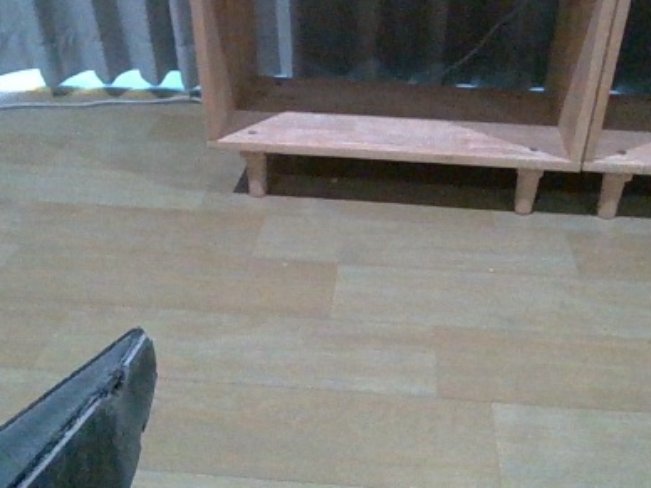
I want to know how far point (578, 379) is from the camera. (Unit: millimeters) Approx. 827 mm.
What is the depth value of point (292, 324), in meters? Approx. 0.92 m.
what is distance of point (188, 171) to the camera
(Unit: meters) Approx. 1.27 m.
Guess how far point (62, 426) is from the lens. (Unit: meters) Approx. 0.08 m.
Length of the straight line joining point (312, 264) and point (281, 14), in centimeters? Approx. 51 cm.
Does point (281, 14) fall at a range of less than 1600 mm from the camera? Yes.
